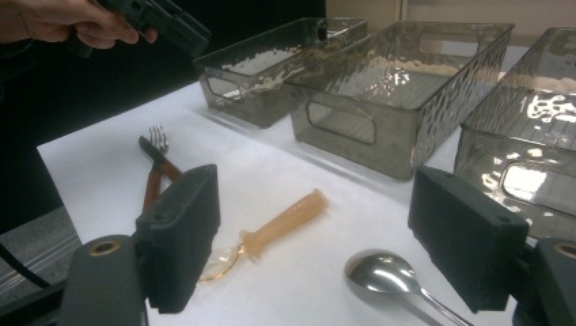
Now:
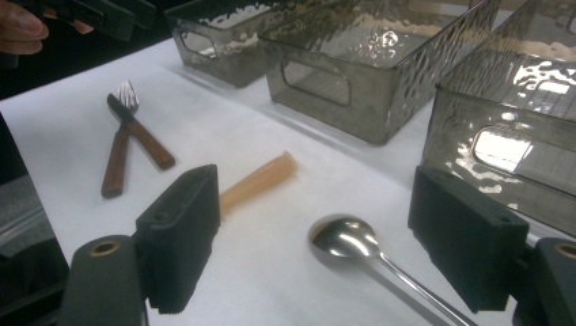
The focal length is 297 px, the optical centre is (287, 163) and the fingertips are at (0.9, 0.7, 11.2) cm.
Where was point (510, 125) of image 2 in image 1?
[538, 161]
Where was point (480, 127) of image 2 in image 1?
[508, 162]
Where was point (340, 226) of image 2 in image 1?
[374, 261]
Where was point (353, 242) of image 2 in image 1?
[390, 277]
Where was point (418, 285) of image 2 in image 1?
[457, 318]
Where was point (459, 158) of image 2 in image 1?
[488, 192]
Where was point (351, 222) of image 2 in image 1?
[385, 257]
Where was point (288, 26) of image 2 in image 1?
[310, 71]
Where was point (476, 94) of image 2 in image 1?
[495, 129]
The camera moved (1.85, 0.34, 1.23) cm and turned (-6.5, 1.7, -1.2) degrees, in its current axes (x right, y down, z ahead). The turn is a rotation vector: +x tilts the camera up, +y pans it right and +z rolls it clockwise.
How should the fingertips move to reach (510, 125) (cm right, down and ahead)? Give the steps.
In image 1: (538, 161)
Lens distortion: small
Corrected for the turn = (538, 161) rotated by (6.5, -1.7, 1.2) degrees = (525, 133)
Shift in x = 525 - 510 = 15 px
Pixels from centre = 525 - 287 = 238 px
Depth = (focal length × move right - pixels from centre × move ahead) / shift = (297 × 1.85 - 238 × 1.23) / 15 = (549.45 - 292.74) / 15 = 256.71 / 15 = 17.1 cm
Right of the camera ≈ 13.0 cm
Down from the camera ≈ -2.2 cm
Offset = (right, down, depth) - fingertips = (13.0, -2.2, 17.1) - (0.9, 0.7, 11.2) = (12.1, -2.9, 5.9) cm
Would the fingertips close on that exact spot? no
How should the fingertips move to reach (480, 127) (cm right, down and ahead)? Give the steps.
In image 1: (508, 162)
Lens distortion: small
Corrected for the turn = (508, 162) rotated by (6.5, -1.7, 1.2) degrees = (496, 133)
Shift in x = 496 - 480 = 16 px
Pixels from centre = 496 - 287 = 209 px
Depth = (focal length × move right - pixels from centre × move ahead) / shift = (297 × 1.85 - 209 × 1.23) / 16 = (549.45 - 257.07) / 16 = 292.38 / 16 = 18.3 cm
Right of the camera = (x - centre x) × depth / focal length = (480 - 287) × 18.3 / 297 = 11.9 cm
Down from the camera = (y - centre y) × depth / focal length = (127 - 163) × 18.3 / 297 = -2.2 cm
Offset = (right, down, depth) - fingertips = (11.9, -2.2, 18.3) - (0.9, 0.7, 11.2) = (11.0, -2.9, 7.1) cm
Would the fingertips close on that exact spot? no
